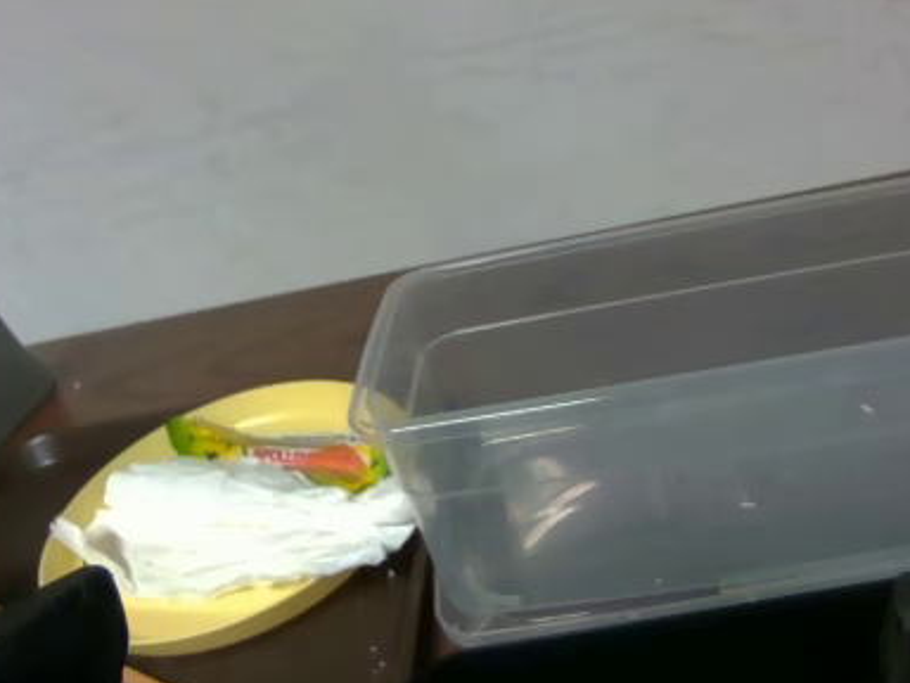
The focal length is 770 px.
Question: If this photo were cropped to just its left half, would most of the white tissue survive the crop?
Answer: Yes

Question: If the white tissue slid sideways at a constant speed, which way, left or right, would get it out of the photo later?
Answer: Right

Question: Reading the photo left to right like a line of English text, do you come to the yellow plate at (302, 406) after or before the photo's centre?
Answer: Before

